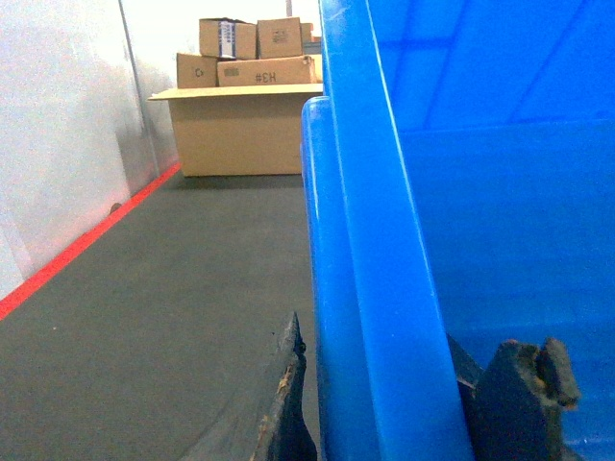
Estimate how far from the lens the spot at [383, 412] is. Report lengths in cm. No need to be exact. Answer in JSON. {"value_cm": 6}
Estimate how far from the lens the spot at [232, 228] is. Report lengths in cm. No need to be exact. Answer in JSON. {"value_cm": 82}
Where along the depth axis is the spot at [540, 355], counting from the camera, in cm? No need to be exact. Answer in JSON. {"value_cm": 5}
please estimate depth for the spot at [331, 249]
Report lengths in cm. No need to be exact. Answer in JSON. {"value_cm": 9}
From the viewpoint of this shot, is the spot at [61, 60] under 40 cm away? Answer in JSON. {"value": false}
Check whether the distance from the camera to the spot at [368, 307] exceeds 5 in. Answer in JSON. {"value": false}
